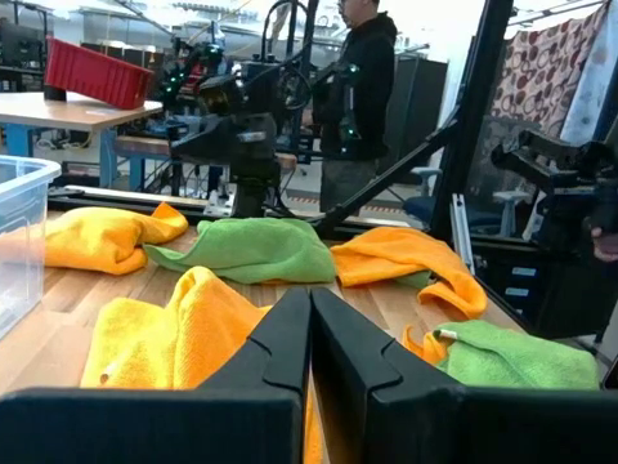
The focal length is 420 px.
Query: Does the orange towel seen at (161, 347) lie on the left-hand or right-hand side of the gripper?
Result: Left.
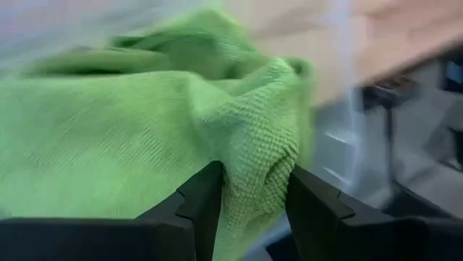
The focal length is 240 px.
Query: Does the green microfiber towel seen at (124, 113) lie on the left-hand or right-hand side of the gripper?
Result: Left.
